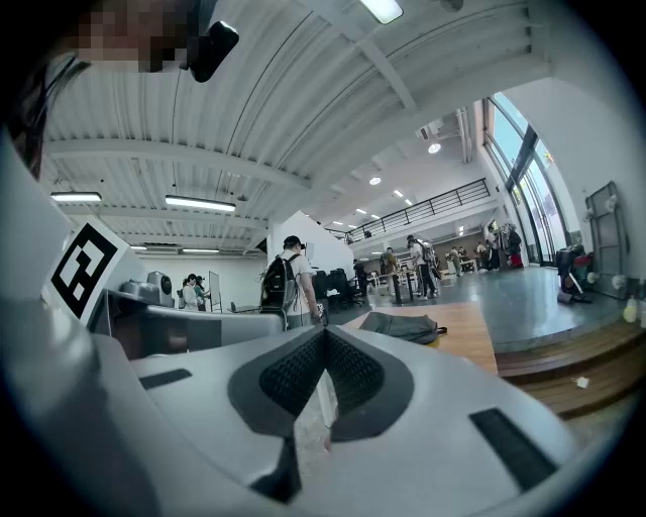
How far into the scene is the spot at pixel (x=311, y=154), counting from the camera?
A: 2.03 m
B: 19.18 m
C: 9.07 m
D: 4.29 m
A: 2.03 m
What's the spatial distance between the spot at pixel (x=223, y=129) and the spot at pixel (x=311, y=154)?
A: 0.78 m
B: 1.23 m
B: 1.23 m
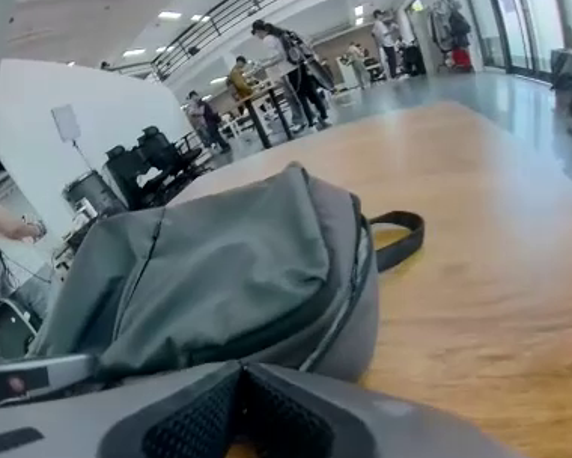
How far into the scene is the spot at pixel (x=411, y=244), counting from the camera?
A: 0.22 m
B: 0.45 m
A: 0.22 m
What's the spatial distance between the spot at pixel (x=411, y=244) and the spot at pixel (x=62, y=216)?
A: 1.88 m
B: 3.64 m
B: 3.64 m
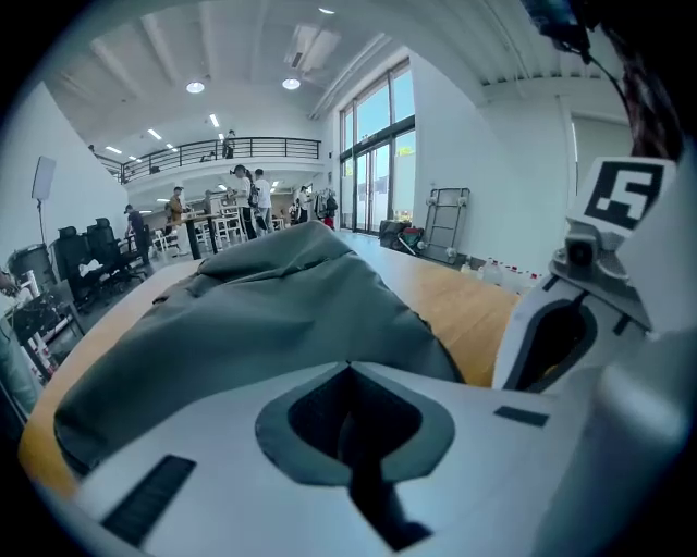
How far into the scene is the spot at pixel (x=351, y=149), counting from the camera?
A: 4.22 m
B: 2.20 m
A: 4.22 m
What's the spatial distance between the spot at pixel (x=430, y=243) and the spot at pixel (x=460, y=222)?
A: 0.57 m
B: 0.33 m
C: 0.19 m
A: 0.57 m
